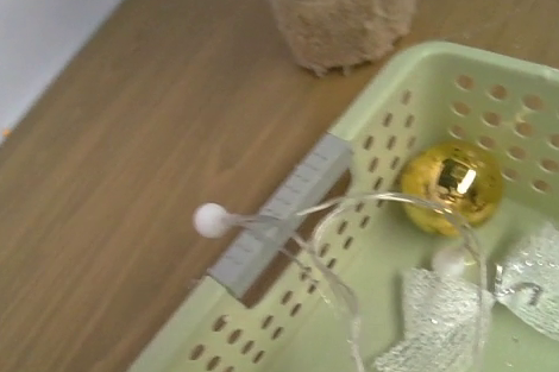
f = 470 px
[request] I'm wondering whether the white bulb at pixel (211, 216) is less wide than 3cm.
A: No
B: Yes
[reply] B
[request] How far off is the white bulb at pixel (211, 216) from the basket at pixel (557, 127)?
A: 28.6cm
B: 54.2cm
C: 15.1cm
[reply] C
